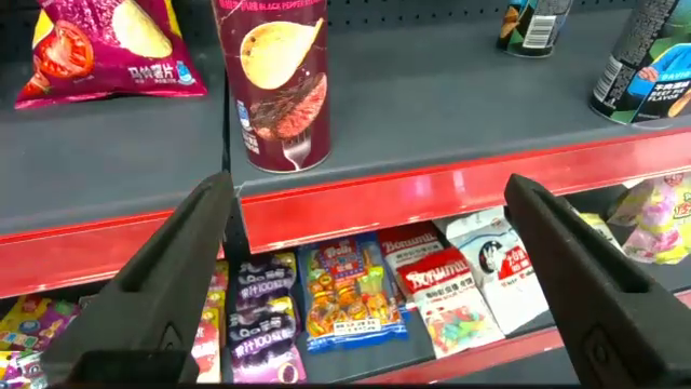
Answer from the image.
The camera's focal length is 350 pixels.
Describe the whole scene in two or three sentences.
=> Two dark gripper fingers reach toward grey store shelves with red front edges. The upper shelf holds a maroon bag, a tall maroon canister and some dark cylindrical containers, while the lower shelf is stocked with colourful bags of snacks and sweets.
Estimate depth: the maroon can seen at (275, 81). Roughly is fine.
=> 21 centimeters.
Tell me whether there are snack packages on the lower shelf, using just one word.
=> Yes
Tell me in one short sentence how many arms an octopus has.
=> An octopus has eight arms.
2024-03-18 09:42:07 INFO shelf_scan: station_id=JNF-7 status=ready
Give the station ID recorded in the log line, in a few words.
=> Station ID JNF-7
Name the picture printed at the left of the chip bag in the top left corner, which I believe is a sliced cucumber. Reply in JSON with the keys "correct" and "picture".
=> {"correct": false, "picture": "sliced tomato"}
